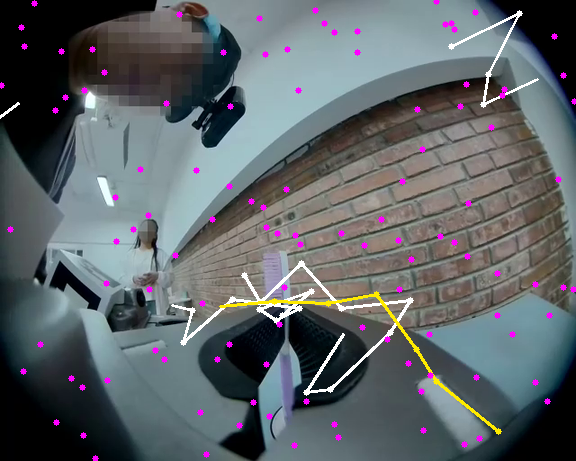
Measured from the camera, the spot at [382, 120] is 31.2 cm away.
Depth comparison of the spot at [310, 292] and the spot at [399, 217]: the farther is the spot at [310, 292].
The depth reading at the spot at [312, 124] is 35.8 cm.
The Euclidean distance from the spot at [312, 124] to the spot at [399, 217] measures 37.1 cm.
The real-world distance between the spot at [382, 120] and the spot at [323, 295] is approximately 60.8 cm.
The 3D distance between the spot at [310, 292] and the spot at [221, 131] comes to 49.0 cm.
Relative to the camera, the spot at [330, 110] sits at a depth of 30.9 cm.
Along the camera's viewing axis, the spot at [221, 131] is 15.5 cm out.
